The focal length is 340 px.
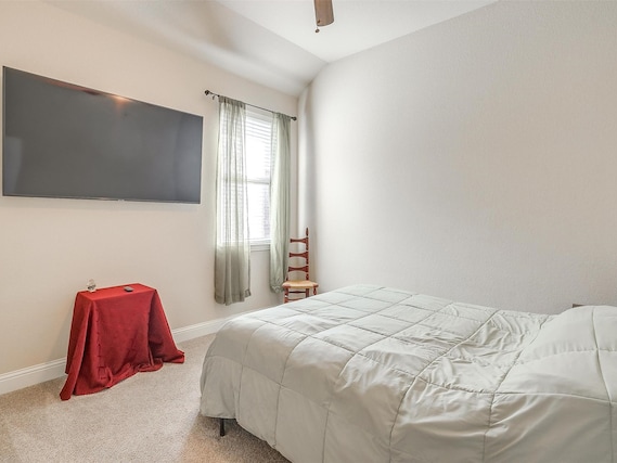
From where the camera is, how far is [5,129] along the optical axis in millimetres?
2165

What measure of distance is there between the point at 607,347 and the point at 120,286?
3030 mm

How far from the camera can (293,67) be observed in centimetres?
379

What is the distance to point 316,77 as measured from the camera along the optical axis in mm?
4054

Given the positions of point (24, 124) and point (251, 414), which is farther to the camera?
point (24, 124)

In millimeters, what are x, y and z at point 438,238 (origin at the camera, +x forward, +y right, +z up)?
(3103, 1207, -60)

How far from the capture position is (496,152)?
9.09ft

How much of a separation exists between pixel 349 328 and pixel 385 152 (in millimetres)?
2269

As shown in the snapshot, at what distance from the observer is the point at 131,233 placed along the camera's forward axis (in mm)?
2886

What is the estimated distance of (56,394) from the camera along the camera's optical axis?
2.25m

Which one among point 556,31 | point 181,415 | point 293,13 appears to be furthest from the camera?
point 293,13

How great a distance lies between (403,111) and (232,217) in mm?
2032

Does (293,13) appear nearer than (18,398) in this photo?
No

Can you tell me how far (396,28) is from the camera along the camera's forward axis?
10.4 ft

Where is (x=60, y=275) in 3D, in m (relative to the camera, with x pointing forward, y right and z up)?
(2.50, -1.83, -0.33)

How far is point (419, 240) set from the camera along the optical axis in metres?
3.23

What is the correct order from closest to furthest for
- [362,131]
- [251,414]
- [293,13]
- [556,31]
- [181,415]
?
[251,414] → [181,415] → [556,31] → [293,13] → [362,131]

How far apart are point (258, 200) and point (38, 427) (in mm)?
2664

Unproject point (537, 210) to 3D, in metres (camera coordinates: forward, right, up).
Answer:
(2.58, 1.77, 0.16)

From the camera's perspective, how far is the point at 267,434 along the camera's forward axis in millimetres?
1508

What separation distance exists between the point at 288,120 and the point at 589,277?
3.28 m

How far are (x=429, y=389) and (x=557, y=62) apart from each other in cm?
265
